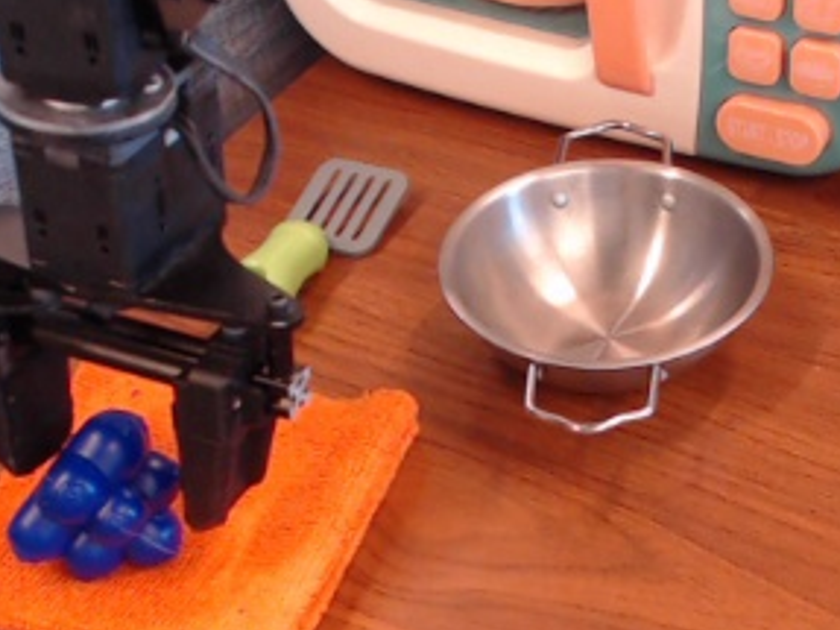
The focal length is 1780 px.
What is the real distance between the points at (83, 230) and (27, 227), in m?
0.016
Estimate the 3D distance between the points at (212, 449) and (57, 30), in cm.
10.3
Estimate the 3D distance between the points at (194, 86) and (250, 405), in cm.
7.6
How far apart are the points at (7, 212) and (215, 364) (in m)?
0.071
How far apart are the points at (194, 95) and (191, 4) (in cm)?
2.6
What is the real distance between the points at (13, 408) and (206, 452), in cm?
6.1
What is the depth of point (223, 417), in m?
0.425
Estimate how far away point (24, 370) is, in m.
0.457
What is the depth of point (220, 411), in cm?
42.4
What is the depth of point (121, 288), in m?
0.416
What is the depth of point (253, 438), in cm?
45.9
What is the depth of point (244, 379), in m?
0.426
